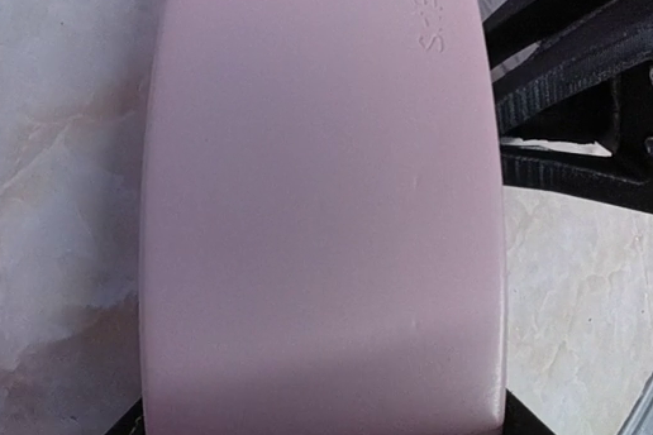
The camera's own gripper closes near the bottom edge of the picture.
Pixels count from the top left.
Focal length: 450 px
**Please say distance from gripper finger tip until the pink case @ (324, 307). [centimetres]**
3.7 centimetres

